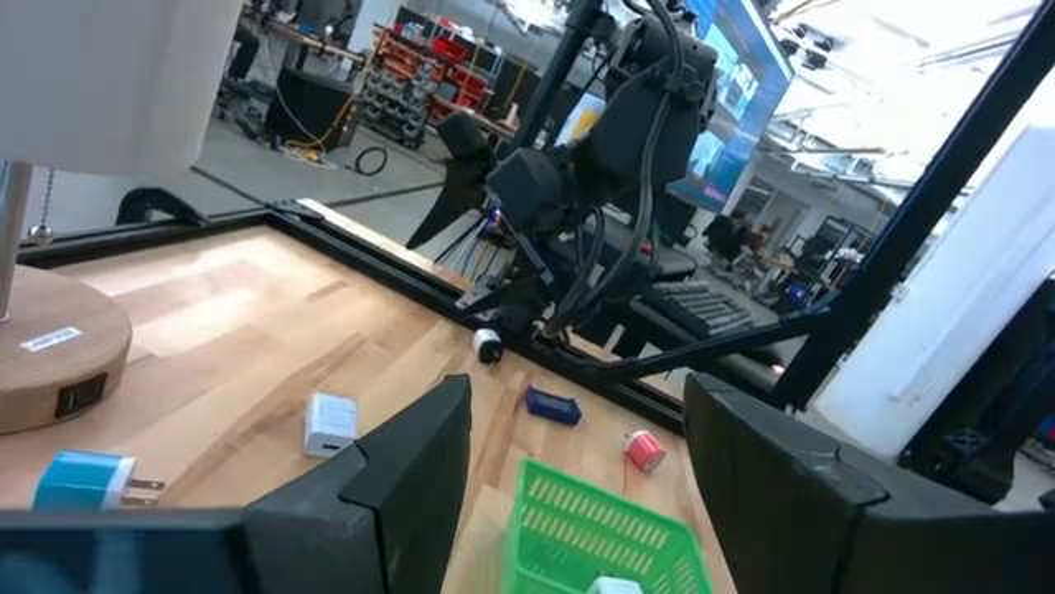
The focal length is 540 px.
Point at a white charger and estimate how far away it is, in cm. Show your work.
Position in the image: (332, 418)
Endpoints: (305, 424), (356, 424)
Apparent span = 356 - 305 = 51 px
Real span ~ 3.6 cm
Distance = focal length * real span / apparent span = 540 * 3.6 / 51 = 38.1 cm
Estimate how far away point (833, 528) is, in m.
0.06
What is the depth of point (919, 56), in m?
4.08
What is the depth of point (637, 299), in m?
1.01
